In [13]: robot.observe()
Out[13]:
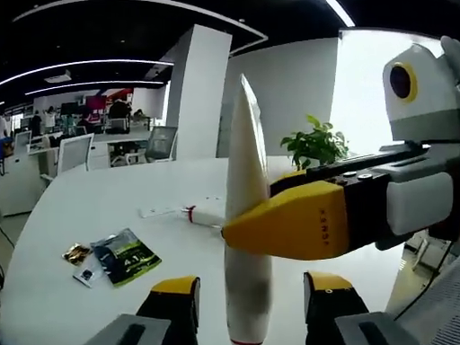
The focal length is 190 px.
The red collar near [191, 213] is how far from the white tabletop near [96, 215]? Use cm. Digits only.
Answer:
30
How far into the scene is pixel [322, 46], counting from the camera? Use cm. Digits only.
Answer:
215
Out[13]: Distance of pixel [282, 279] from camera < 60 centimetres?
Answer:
Yep.
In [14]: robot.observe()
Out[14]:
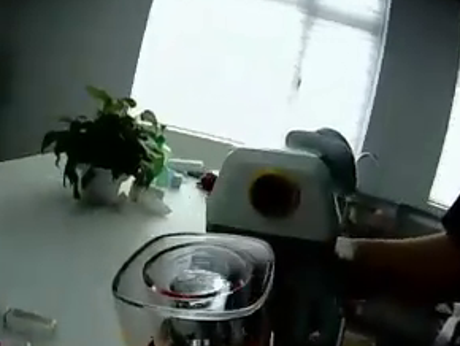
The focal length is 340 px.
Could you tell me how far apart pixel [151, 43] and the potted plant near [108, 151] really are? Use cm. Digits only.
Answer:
179
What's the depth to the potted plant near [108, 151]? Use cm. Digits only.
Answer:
95
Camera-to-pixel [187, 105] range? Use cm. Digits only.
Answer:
249
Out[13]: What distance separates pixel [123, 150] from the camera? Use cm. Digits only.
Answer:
234
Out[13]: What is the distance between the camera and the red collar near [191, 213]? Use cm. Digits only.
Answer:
48
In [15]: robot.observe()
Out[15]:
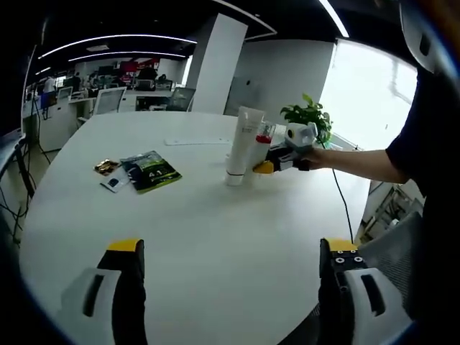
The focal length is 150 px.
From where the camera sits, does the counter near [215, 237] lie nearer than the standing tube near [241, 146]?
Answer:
Yep.
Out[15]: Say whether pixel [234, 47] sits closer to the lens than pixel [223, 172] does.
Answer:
Nope.
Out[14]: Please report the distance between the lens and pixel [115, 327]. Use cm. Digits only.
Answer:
48
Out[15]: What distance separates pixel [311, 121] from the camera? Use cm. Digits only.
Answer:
87
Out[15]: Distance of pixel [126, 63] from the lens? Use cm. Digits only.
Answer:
279
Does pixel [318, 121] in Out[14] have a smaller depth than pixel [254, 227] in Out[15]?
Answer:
Nope.
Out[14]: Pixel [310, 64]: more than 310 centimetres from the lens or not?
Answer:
Nope.
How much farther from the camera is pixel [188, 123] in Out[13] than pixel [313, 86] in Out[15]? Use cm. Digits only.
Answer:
82
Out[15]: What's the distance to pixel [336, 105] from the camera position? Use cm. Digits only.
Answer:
184
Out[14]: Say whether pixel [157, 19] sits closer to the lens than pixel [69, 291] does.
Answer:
Nope.
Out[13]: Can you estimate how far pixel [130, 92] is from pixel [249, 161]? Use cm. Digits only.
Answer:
648
